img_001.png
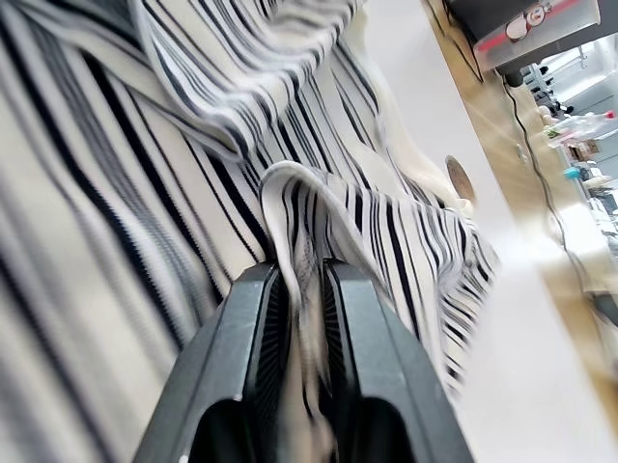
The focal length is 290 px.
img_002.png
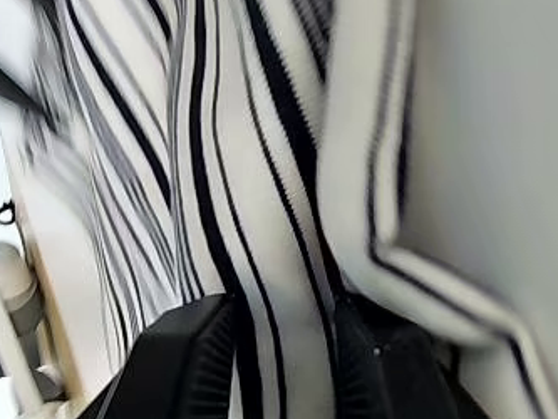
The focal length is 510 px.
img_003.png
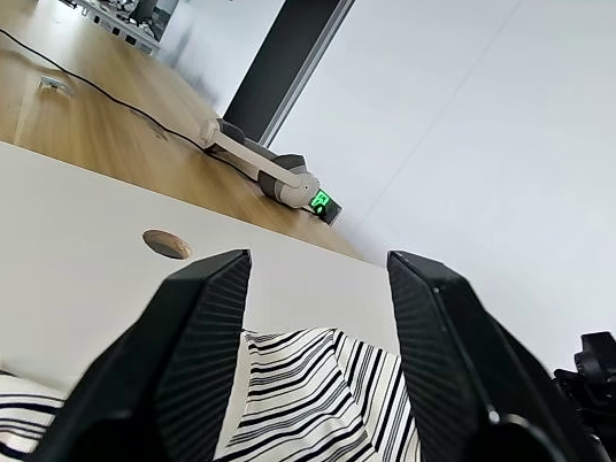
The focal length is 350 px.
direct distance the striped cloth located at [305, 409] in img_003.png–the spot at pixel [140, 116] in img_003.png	0.658 metres
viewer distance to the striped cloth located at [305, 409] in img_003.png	0.256 metres
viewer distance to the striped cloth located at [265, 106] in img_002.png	0.101 metres
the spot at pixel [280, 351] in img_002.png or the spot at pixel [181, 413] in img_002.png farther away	The spot at pixel [280, 351] in img_002.png
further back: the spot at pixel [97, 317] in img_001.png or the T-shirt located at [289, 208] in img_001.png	The T-shirt located at [289, 208] in img_001.png
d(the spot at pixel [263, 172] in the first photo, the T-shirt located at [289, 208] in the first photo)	0.016 metres
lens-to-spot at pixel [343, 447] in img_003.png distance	0.244 metres
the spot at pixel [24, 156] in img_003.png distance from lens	0.354 metres
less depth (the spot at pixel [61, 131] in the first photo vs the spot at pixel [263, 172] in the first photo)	The spot at pixel [61, 131] in the first photo
